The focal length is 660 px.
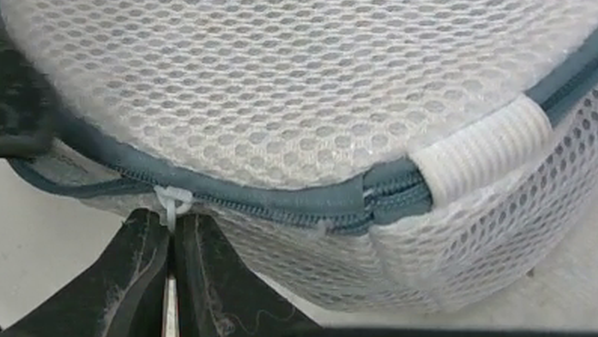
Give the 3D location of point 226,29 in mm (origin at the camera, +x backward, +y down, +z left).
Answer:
(-147, -32, 17)

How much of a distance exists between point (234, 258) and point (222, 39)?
57mm

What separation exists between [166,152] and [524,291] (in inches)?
6.51

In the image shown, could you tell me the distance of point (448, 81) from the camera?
5.49 inches

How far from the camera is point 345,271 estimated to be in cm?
15.9

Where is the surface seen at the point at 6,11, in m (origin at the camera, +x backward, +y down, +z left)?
(-0.155, -0.040, 0.074)

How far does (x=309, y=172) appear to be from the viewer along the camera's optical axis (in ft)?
0.436

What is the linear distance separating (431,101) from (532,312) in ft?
0.463

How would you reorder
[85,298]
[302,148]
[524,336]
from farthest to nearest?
[302,148]
[85,298]
[524,336]

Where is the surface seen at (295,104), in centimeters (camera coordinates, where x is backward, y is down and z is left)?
(-13.8, -1.3, 0.1)

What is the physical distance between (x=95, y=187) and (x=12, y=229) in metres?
0.180

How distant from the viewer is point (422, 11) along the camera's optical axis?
0.475ft

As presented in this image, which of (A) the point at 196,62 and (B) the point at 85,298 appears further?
(A) the point at 196,62

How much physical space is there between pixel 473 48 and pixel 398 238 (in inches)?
1.66

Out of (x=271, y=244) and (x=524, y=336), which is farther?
(x=271, y=244)

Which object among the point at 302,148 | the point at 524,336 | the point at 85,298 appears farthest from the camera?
the point at 302,148

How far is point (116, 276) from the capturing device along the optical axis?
98 millimetres

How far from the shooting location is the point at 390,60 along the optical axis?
14.1 cm

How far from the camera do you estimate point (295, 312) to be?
0.288 feet

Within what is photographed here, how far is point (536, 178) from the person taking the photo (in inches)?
6.02

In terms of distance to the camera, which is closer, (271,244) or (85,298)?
(85,298)

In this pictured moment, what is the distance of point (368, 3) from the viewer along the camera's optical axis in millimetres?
146
